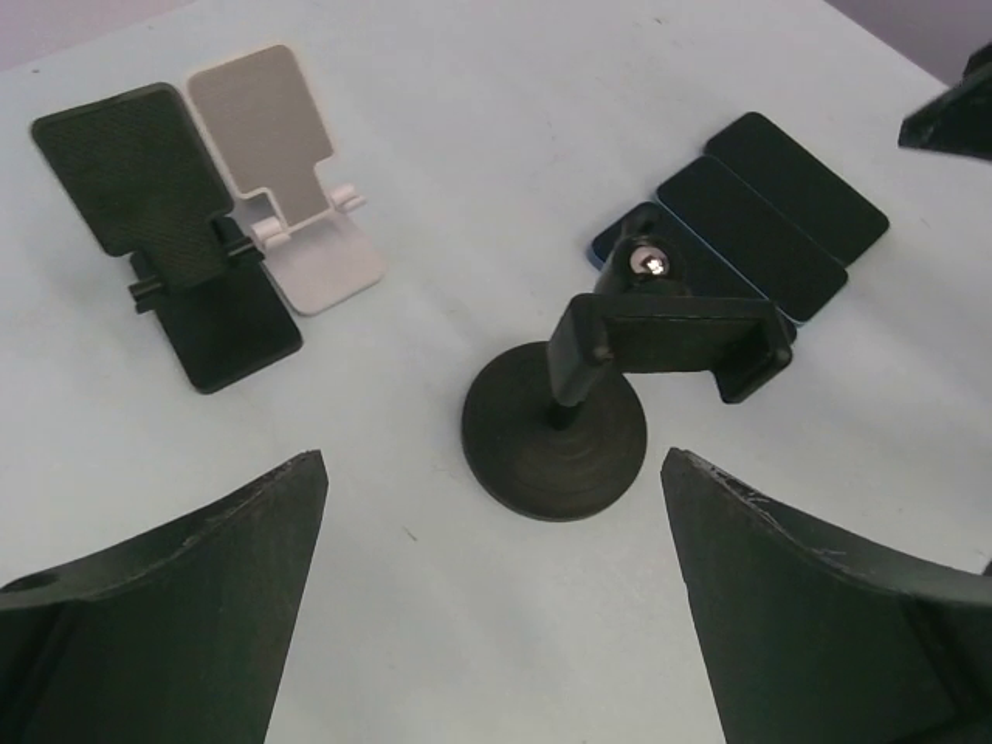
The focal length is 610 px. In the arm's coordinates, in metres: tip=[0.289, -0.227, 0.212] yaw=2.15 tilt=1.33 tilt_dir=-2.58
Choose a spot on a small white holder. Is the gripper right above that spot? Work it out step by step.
Small white holder: at (259, 120)
Where the gripper would land: (463, 569)
Gap right in the image ≈ -0.120 m
Gap up in the image ≈ 0.220 m
Image right, in the arm's axes = (cos(yaw), sin(yaw)) = (cos(2.15), sin(2.15)) = (-0.547, 0.837)
Image up, in the arm's axes = (-sin(yaw), cos(yaw)) = (-0.837, -0.547)
Move = gap right * image right + gap up * image up = -0.120 * (-0.547, 0.837) + 0.220 * (-0.837, -0.547) = (-0.118, -0.221) m
Goal = tip + move = (0.289, -0.227) + (-0.118, -0.221) = (0.171, -0.448) m
Distance to move = sqrt((-0.118)^2 + (-0.221)^2) = 0.251 m
Lined up (within 0.02 m)? 0.251 >= 0.02, so no
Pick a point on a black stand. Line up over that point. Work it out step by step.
Black stand: at (129, 158)
Where the gripper would land: (463, 569)
Gap right in the image ≈ -0.172 m
Gap up in the image ≈ 0.174 m
Image right, in the arm's axes = (cos(yaw), sin(yaw)) = (cos(2.15), sin(2.15)) = (-0.547, 0.837)
Image up, in the arm's axes = (-sin(yaw), cos(yaw)) = (-0.837, -0.547)
Move = gap right * image right + gap up * image up = -0.172 * (-0.547, 0.837) + 0.174 * (-0.837, -0.547) = (-0.052, -0.239) m
Goal = tip + move = (0.289, -0.227) + (-0.052, -0.239) = (0.237, -0.466) m
Distance to move = sqrt((-0.052)^2 + (-0.239)^2) = 0.245 m
Lined up before the move (within 0.02 m)? 0.245 >= 0.02, so no
